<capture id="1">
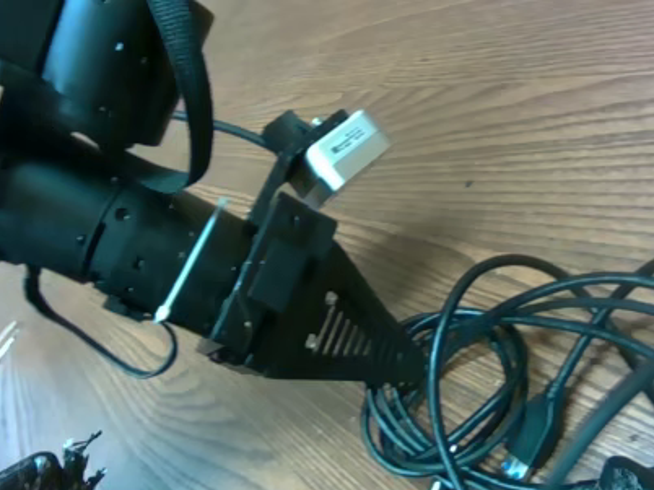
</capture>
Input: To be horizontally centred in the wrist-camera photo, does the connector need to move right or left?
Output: left
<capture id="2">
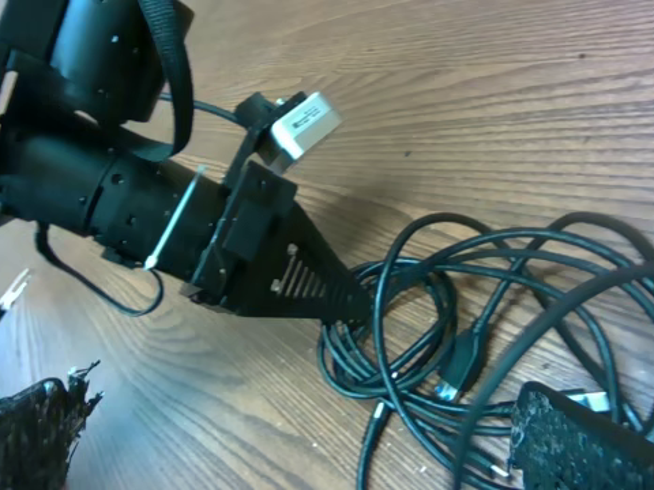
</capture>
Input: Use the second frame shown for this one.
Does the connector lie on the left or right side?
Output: right
